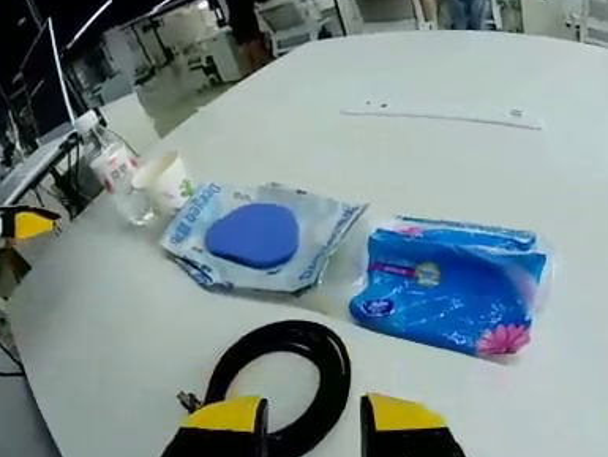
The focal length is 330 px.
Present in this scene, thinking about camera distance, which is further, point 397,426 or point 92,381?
point 92,381

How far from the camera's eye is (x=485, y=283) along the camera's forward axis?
0.657 ft

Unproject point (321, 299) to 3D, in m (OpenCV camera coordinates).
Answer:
(0.013, 0.055, 0.253)

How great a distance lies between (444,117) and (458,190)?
16.2 centimetres

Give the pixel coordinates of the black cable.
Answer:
(285,380)

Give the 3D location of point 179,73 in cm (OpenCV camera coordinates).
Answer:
(-192.2, -243.5, 454.4)

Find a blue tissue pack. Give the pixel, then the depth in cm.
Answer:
(457,290), 21.0 cm

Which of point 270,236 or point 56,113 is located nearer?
point 270,236

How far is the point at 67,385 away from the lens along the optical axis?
258 mm

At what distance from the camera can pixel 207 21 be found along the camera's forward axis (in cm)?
426.5

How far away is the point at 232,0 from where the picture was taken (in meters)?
2.935

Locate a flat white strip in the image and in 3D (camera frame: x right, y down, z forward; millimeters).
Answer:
[441, 111], at (190, -165, 417)

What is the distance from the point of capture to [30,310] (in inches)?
15.29

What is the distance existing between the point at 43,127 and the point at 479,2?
2792 millimetres

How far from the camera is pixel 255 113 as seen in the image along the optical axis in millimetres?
623

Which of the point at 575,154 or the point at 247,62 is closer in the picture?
the point at 575,154

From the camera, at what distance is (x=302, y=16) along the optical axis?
2.455 meters

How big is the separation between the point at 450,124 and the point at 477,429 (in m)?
0.359

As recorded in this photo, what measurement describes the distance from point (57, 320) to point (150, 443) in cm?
26.6

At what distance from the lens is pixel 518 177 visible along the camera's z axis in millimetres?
282
